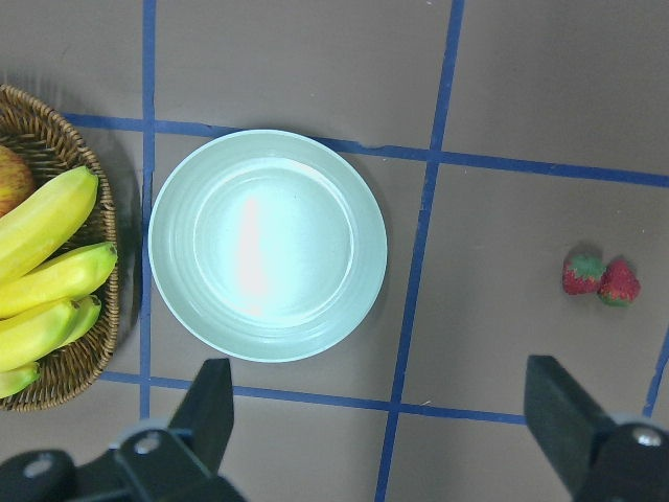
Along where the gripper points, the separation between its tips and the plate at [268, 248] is 26 centimetres.
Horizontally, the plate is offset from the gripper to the left.
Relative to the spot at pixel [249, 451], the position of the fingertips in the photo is higher.
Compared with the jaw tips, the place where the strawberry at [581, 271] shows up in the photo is higher.
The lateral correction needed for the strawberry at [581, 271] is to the right.
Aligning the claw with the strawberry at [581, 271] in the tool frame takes 18 centimetres right and 3 centimetres down.
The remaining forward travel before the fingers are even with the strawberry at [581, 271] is 25 centimetres.
